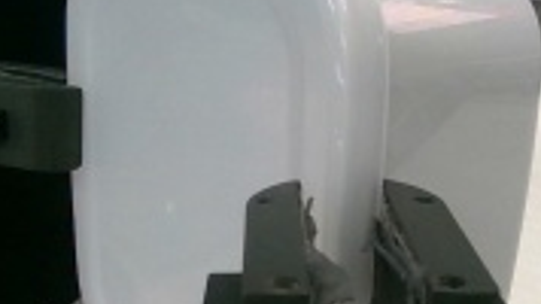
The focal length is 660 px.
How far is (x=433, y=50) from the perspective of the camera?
0.466 ft

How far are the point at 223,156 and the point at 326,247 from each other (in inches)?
2.08

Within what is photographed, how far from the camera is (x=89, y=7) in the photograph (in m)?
0.18

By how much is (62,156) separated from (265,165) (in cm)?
7.1

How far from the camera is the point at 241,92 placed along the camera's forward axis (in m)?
0.14

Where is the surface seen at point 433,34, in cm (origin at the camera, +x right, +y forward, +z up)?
(3.5, 14.3, 2.5)

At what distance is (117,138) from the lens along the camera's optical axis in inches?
7.19

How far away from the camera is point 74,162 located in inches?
7.44

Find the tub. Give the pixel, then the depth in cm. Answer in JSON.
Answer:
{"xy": [220, 95], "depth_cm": 15.3}

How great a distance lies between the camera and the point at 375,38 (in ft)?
0.35

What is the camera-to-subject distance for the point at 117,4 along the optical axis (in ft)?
0.57

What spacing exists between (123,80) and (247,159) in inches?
1.96

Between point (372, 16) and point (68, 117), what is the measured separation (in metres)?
0.11

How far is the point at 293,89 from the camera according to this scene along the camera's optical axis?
5.01 inches

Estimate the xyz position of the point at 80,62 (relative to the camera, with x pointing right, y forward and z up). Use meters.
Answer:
(-0.053, 0.187, 0.025)
